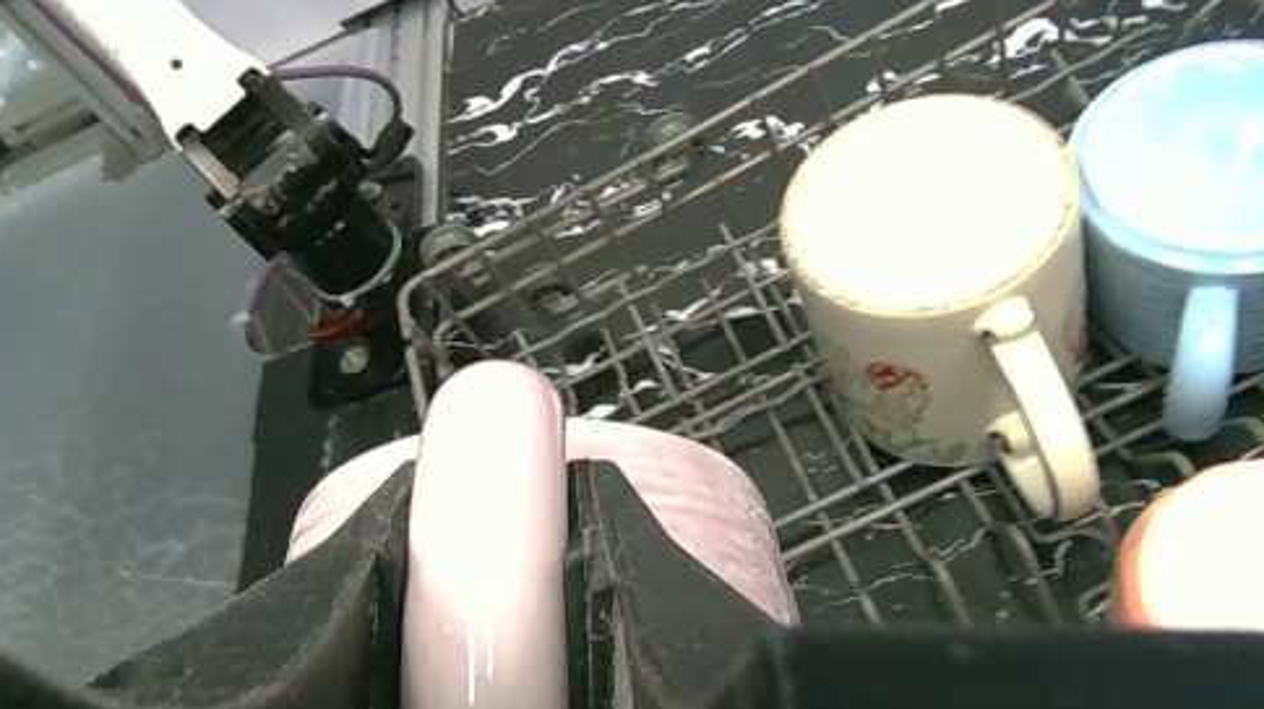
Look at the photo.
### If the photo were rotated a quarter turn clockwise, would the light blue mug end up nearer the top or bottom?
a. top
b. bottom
b

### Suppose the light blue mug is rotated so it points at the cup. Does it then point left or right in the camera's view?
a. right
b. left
b

